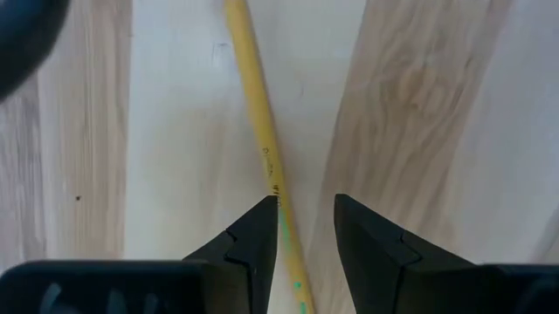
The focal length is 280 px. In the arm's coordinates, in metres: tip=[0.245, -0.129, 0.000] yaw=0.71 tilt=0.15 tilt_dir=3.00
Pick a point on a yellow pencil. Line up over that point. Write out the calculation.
Yellow pencil: pixel (239, 24)
Going straight down, the gripper lands at: (308, 197)
Offset right in the picture ≈ -0.026 m
Offset up in the picture ≈ 0.069 m
Picture right, in the arm's axes = (cos(yaw), sin(yaw)) = (cos(0.71), sin(0.71)) = (0.758, 0.652)
Picture up, in the arm's axes = (-sin(yaw), cos(yaw)) = (-0.652, 0.758)
Move = offset right × picture right + offset up × picture up = -0.026 × (0.758, 0.652) + 0.069 × (-0.652, 0.758) = (-0.065, 0.035) m
New position = tip + move = (0.245, -0.129) + (-0.065, 0.035) = (0.180, -0.094) m
Distance to move = √((-0.065)² + 0.035²) = 0.074 m
Already lined up (within 0.02 m)? 0.074 ≥ 0.02, so no
